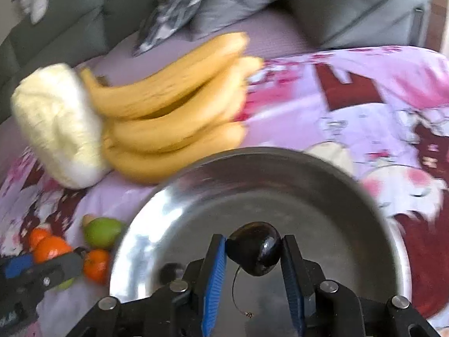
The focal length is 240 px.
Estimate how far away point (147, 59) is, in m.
0.47
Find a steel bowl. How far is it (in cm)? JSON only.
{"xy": [312, 201], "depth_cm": 20.5}
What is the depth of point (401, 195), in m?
0.19
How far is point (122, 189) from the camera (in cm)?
26.7
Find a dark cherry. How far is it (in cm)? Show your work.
Pixel: (253, 245)
Opposite edges: (236, 229), (276, 263)
Size in pixels = √((276 - 236)² + (263 - 229)²) = 52 px
Actual size ≈ 2.7 cm
Distance from the camera = focal length · actual size / size in pixels = 240 · 2.7 / 52 = 12.5 cm
